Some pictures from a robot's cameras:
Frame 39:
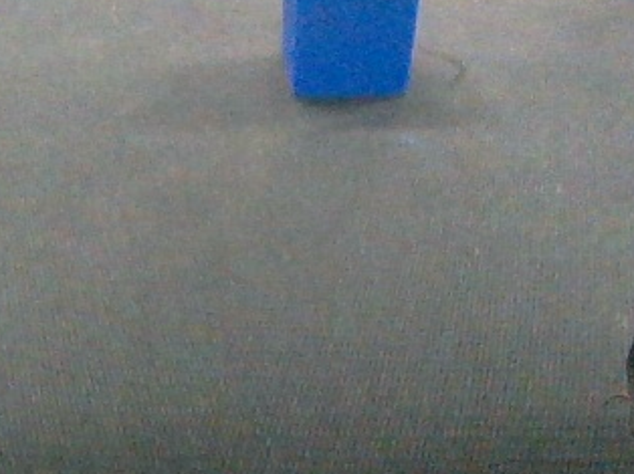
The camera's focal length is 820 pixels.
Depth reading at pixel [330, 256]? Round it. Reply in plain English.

Pixel [330, 256] is at a depth of 10 in.

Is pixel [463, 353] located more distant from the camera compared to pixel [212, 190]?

No.

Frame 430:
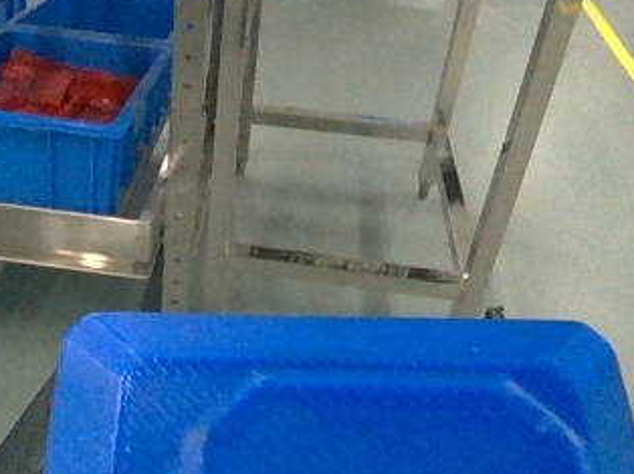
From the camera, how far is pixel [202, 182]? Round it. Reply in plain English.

The depth of pixel [202, 182] is 55 in.

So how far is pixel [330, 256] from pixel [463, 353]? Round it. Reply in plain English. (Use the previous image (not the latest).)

Pixel [463, 353] lies at a distance from pixel [330, 256] of about 2 in.

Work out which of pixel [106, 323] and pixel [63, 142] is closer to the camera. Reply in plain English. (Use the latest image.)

Between pixel [63, 142] and pixel [106, 323], the nearer to the camera turns out to be pixel [106, 323].

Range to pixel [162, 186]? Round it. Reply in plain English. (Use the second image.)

Pixel [162, 186] appears at a camera distance of 53 in.

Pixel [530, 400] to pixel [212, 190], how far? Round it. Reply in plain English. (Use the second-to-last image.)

The segment joining pixel [530, 400] and pixel [212, 190] has a length of 5 in.

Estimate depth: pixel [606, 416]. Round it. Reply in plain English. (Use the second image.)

The distance from the camera to pixel [606, 416] comes out to 3 in.

